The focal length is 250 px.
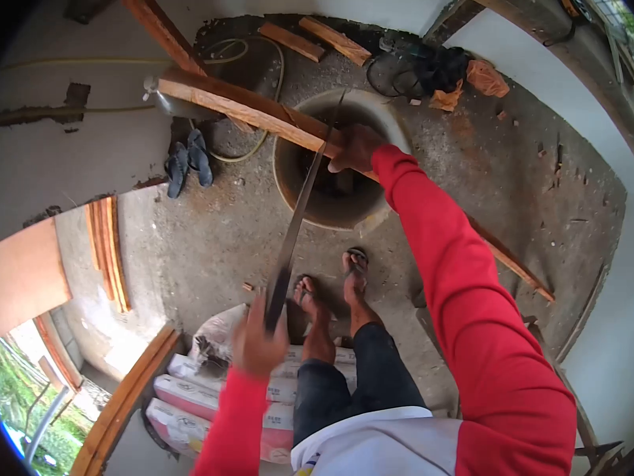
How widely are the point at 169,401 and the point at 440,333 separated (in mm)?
1081

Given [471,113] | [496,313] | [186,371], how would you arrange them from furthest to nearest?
[186,371] > [471,113] > [496,313]

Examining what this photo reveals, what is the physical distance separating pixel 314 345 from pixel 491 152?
1051 mm

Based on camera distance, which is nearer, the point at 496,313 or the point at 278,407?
the point at 496,313

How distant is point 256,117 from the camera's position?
35.2cm

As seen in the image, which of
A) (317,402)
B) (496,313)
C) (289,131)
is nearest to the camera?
(496,313)

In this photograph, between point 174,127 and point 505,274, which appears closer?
point 174,127

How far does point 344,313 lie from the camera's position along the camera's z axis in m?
1.052

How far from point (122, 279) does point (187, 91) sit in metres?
1.332

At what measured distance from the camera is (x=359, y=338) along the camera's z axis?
0.678 meters

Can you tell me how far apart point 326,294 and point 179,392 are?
0.813 meters

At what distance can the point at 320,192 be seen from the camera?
73.8 cm

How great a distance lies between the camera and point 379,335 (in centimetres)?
62.6

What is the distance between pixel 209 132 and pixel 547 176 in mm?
1617

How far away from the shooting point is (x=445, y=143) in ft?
2.696

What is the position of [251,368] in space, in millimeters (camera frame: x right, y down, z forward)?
(-93, 181, 299)

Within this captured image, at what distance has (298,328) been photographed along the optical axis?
108.2cm

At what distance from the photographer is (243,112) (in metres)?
0.342

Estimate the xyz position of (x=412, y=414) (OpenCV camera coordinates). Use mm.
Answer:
(187, 354, 367)

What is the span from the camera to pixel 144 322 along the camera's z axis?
1230 mm

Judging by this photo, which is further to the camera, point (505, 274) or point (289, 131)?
point (505, 274)

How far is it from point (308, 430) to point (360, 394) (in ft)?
0.515

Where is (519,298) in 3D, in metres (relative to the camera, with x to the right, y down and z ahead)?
(1.143, 0.344, 1.003)
